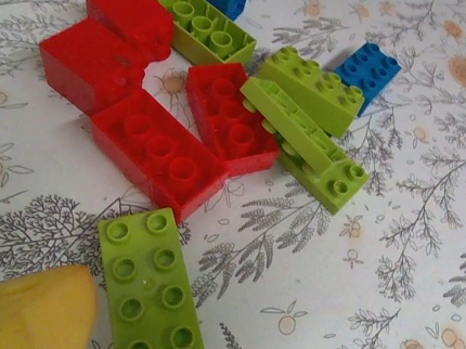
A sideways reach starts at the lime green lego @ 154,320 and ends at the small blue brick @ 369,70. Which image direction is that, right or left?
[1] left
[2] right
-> [2]
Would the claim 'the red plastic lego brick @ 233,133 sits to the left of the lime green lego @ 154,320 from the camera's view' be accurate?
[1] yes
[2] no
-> [2]
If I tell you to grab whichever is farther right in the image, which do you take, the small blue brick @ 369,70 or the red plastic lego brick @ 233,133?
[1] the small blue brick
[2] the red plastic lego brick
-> [1]
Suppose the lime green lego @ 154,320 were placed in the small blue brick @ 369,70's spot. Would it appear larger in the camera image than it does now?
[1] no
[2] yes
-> [1]
